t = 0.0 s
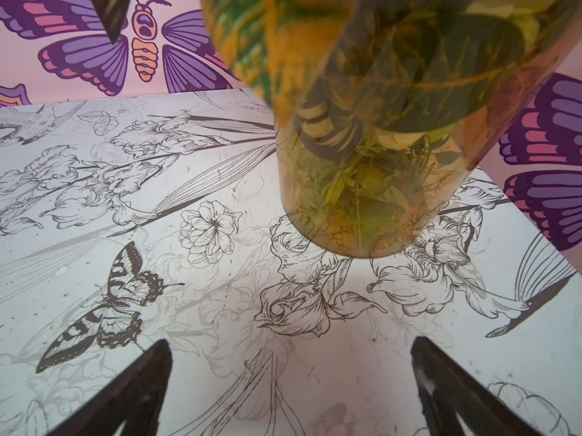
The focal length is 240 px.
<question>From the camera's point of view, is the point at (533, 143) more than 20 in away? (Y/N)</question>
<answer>N</answer>
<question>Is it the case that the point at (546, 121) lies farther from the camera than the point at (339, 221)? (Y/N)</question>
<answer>Y</answer>
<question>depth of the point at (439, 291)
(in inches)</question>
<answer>About 7.6 in.</answer>
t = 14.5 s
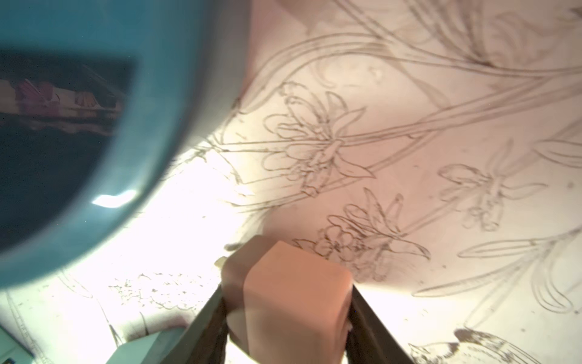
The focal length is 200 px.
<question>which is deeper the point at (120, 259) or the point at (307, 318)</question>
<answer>The point at (120, 259), I'd say.</answer>
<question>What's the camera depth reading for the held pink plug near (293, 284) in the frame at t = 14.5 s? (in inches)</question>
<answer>Roughly 2.9 in.</answer>
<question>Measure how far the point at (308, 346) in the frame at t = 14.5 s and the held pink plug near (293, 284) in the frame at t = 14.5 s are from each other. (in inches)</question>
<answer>Estimated: 0.7 in.</answer>
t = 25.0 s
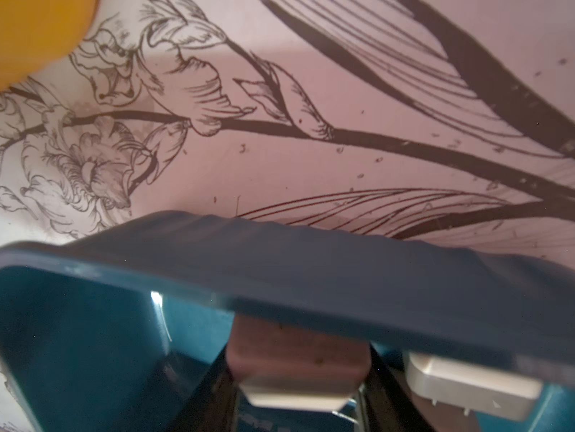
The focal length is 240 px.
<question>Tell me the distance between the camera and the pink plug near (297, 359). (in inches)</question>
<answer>It's roughly 2.6 in from the lens.</answer>
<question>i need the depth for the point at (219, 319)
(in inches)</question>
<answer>Its depth is about 6.1 in.</answer>
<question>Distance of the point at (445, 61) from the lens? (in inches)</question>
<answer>The depth is 3.2 in.</answer>
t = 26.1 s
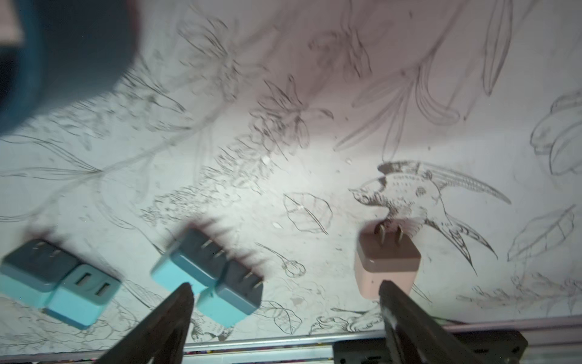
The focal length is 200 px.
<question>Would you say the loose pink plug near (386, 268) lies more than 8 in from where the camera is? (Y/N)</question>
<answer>N</answer>
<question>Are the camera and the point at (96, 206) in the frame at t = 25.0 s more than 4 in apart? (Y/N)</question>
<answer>Y</answer>
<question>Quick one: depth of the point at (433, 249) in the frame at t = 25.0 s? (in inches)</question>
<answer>Approximately 3.8 in.</answer>
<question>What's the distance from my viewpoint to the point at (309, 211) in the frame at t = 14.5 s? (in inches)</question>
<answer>3.8 in from the camera.</answer>
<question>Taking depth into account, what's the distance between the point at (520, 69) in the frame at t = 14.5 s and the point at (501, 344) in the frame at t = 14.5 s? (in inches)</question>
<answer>roughly 5.3 in</answer>
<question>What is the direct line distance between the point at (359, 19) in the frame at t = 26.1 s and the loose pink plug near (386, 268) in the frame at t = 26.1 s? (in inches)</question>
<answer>roughly 6.1 in</answer>
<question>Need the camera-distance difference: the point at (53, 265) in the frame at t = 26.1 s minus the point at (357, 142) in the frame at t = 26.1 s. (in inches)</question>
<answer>I'd say 1.4 in.</answer>
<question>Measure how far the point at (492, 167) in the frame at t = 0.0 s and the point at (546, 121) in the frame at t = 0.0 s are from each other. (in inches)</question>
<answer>My estimate is 2.7 in.</answer>
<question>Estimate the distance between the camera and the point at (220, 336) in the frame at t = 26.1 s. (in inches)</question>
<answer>Its depth is about 9.4 in.</answer>
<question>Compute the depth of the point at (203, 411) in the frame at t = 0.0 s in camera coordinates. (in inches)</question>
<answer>Approximately 5.7 in.</answer>
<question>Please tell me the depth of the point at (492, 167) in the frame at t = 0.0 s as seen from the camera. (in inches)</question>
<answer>It's about 12.0 in away.</answer>
